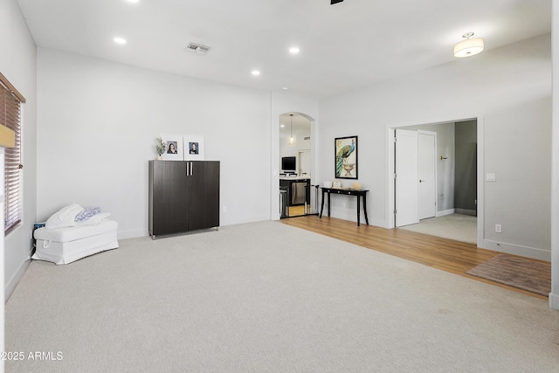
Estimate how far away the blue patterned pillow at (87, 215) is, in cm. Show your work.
Edges: (74, 220), (99, 207)
True span ≈ 38.2 cm
Span in the image = √((99 − 74)² + (220 − 207)²) = 28 px
Focal length ≈ 290 px
Distance = focal length × true span ÷ span in the image = 290 × 38.2 ÷ 28 = 395.6 cm
